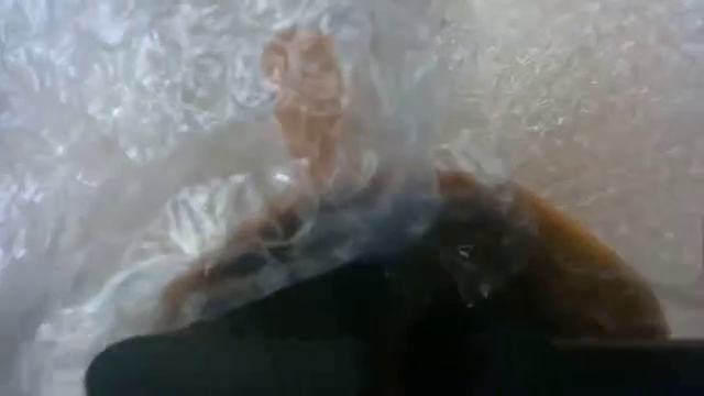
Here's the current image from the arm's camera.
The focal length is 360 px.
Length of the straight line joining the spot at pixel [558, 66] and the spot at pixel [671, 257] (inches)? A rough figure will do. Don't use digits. Three inches
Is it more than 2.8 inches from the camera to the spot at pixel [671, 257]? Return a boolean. True
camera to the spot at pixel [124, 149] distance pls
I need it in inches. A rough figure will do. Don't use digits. Four inches
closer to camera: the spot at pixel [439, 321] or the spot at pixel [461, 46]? The spot at pixel [439, 321]
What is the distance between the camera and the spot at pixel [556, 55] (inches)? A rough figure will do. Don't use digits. Five inches
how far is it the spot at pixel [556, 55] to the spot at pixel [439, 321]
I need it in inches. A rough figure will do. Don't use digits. Four inches
